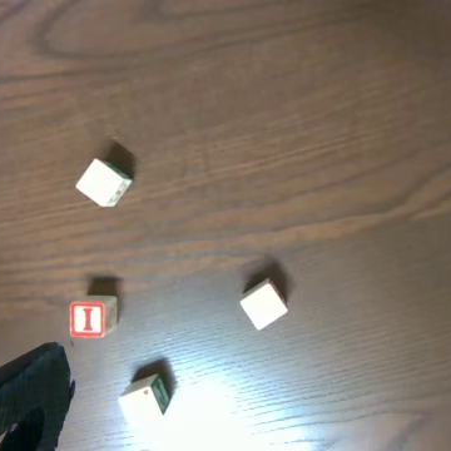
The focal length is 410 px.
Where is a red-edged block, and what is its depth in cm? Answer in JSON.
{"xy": [87, 312], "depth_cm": 34.9}
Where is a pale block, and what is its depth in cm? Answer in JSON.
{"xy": [262, 301], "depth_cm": 34.6}
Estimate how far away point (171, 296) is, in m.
0.379
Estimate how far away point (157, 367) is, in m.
0.381
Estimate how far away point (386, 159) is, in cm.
36.9
